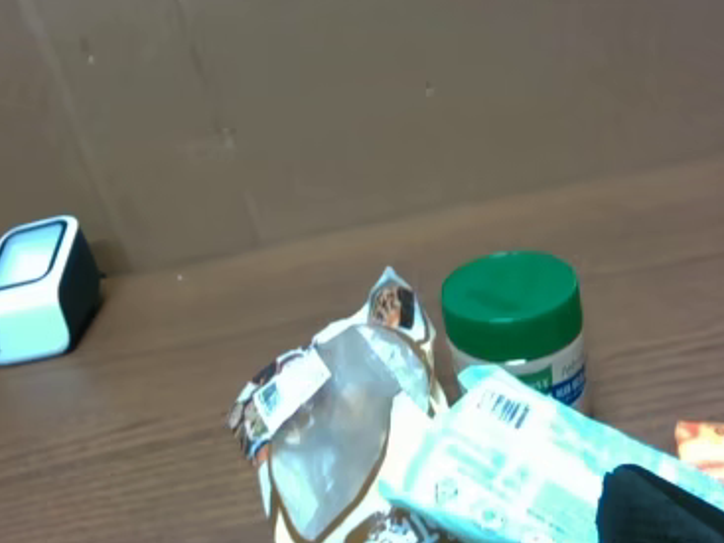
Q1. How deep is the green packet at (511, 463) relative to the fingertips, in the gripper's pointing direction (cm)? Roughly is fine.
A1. Around 12 cm

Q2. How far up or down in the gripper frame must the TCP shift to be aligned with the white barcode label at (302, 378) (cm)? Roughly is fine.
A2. 15 cm down

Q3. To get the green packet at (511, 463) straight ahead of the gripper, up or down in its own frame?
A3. Down

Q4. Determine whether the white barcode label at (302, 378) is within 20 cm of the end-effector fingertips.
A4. No

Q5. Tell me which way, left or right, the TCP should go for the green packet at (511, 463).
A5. Right

